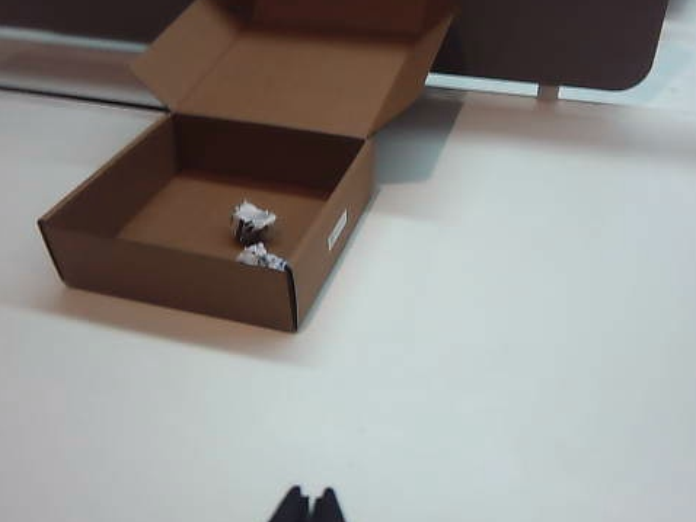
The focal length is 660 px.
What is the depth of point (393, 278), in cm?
53.4
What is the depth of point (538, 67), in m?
0.745
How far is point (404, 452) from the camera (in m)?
0.409
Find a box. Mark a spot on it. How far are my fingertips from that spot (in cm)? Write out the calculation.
Where the fingertips would meet: at (314, 517), depth ~ 9.6 cm
Box: at (278, 76), depth ~ 67.3 cm
Forward = object depth - fingertip depth = 67.3 - 9.6 = 57.7 cm
Right of the fingertips ~ -9.0 cm
Down from the fingertips ~ -22.3 cm
Straight-line distance = sqrt(forward**2 + right**2 + down**2) = sqrt(57.7**2 + (-9.0)**2 + (-22.3)**2) = 62.5 cm
